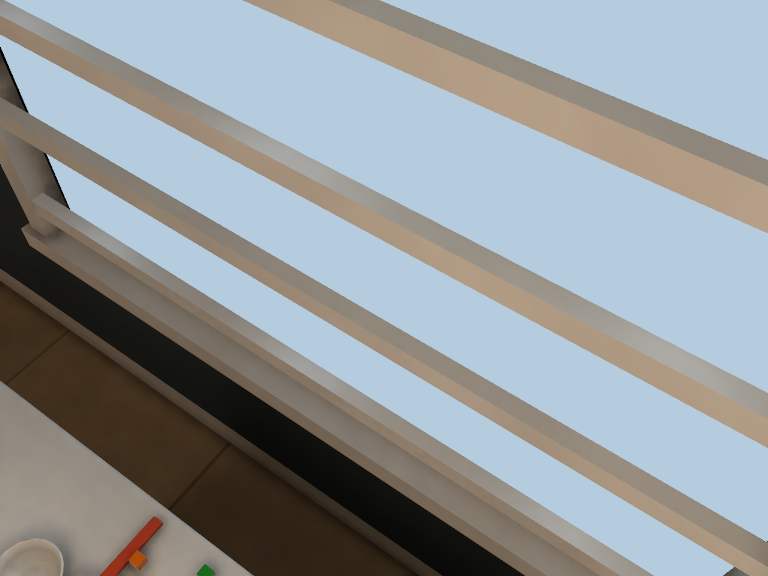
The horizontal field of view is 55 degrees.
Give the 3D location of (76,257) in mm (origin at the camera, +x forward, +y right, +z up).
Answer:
(1433, -598, 59)

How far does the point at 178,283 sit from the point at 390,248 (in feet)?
1.531

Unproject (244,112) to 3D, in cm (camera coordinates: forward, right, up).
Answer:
(88.2, -16.7, 21.0)

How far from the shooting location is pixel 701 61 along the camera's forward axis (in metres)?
0.521

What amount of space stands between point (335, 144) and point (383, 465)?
22.94 inches

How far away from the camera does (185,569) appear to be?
1.037 meters

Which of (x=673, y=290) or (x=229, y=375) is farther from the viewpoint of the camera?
(x=229, y=375)

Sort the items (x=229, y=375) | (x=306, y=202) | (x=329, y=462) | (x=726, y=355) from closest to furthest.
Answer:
(x=726, y=355), (x=306, y=202), (x=229, y=375), (x=329, y=462)

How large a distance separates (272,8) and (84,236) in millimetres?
778

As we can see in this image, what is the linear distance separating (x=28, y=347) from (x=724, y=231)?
2006 mm

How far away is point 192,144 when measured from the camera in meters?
1.001

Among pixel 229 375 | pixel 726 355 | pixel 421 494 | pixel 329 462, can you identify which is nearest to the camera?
pixel 726 355

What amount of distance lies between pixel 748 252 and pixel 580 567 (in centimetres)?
67.2

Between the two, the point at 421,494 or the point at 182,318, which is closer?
the point at 421,494

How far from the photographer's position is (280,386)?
50.16 inches

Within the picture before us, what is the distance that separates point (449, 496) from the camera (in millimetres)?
1164

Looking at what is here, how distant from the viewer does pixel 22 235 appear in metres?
1.823

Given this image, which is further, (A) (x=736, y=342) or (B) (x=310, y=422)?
(B) (x=310, y=422)

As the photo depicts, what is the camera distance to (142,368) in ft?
6.498

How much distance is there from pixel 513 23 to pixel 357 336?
458 millimetres

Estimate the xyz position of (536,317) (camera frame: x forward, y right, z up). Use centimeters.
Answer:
(69.8, 14.4, -2.8)

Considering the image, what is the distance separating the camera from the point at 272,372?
1.291 m

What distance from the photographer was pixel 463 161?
0.723 meters
